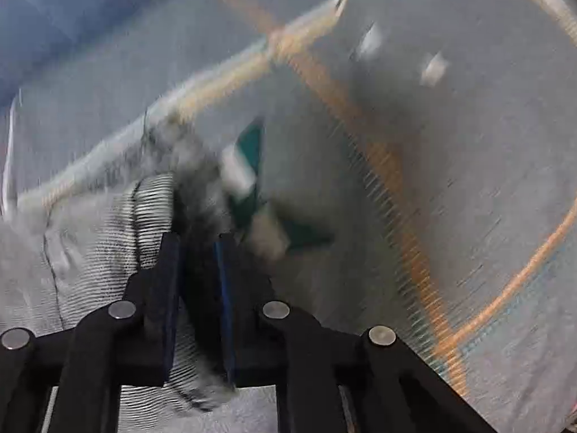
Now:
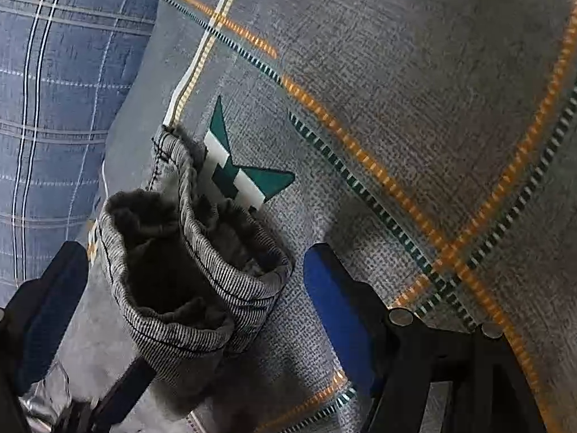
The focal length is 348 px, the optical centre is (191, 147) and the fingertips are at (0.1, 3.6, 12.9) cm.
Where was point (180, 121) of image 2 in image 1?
[188, 116]
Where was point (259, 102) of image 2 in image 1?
[316, 152]
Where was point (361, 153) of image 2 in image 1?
[418, 257]
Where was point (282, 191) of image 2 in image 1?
[315, 248]
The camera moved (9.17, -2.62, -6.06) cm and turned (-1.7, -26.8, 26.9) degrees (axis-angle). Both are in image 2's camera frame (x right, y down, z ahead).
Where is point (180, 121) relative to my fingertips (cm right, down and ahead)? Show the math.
Same point in image 1: (188, 116)
Lens distortion: small
Without the rotation = (188, 116) rotated by (1.7, 26.8, -26.9) degrees = (338, 67)
Parallax in x = 338 - 180 = 158 px
Pixels from centre = 338 - 191 = 147 px
Depth = (focal length · move right - pixels from centre · move ahead) / parallax = (348 · 9.17 - 147 · (-6.06)) / 158 = (3191.16 - (-890.82)) / 158 = 4081.98 / 158 = 25.8 cm
Right of the camera = (x - centre x) · depth / focal length = (180 - 191) · 25.8 / 348 = -0.8 cm
Down from the camera = (y - centre y) · depth / focal length = (121 - 147) · 25.8 / 348 = -1.9 cm
From the fingertips = (right, down, depth) - fingertips = (-0.8, -1.9, 25.8) - (0.1, 3.6, 12.9) = (-0.9, -5.5, 12.9) cm
Between the fingers? no
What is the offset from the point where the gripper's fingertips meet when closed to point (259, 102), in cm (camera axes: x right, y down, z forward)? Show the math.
Same point in image 1: (316, 152)
Lens distortion: small
Without the rotation = (316, 152) rotated by (1.7, 26.8, -26.9) degrees = (531, 17)
Parallax in x = 531 - 259 = 272 px
Pixels from centre = 531 - 191 = 340 px
Depth = (focal length · move right - pixels from centre · move ahead) / parallax = (348 · 9.17 - 340 · (-6.06)) / 272 = (3191.16 - (-2060.4)) / 272 = 5251.56 / 272 = 19.3 cm
Right of the camera ≈ 3.9 cm
Down from the camera ≈ -2.6 cm
From the fingertips = (right, down, depth) - fingertips = (3.9, -2.6, 19.3) - (0.1, 3.6, 12.9) = (3.8, -6.2, 6.4) cm
Between the fingers? no
